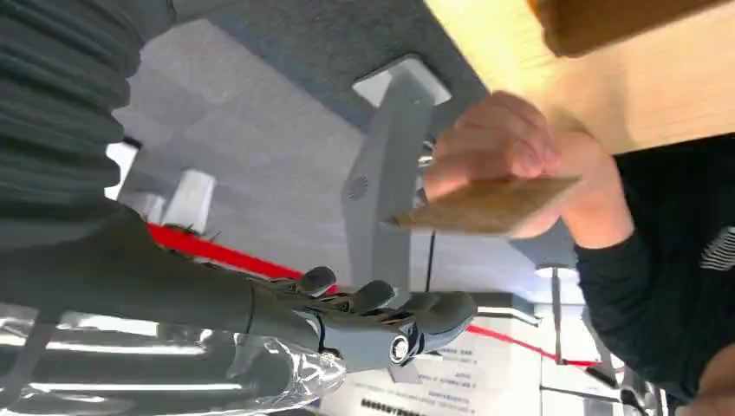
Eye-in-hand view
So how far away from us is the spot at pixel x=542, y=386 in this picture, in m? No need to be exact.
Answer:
Roughly 4.88 m.
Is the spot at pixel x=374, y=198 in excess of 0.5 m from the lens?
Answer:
Yes.
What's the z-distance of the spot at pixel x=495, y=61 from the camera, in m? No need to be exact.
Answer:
Roughly 0.40 m.
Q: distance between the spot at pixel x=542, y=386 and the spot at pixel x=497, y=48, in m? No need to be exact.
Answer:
Roughly 5.57 m.
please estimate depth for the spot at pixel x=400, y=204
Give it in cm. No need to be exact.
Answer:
Roughly 136 cm.
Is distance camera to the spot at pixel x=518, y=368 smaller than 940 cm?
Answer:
Yes.
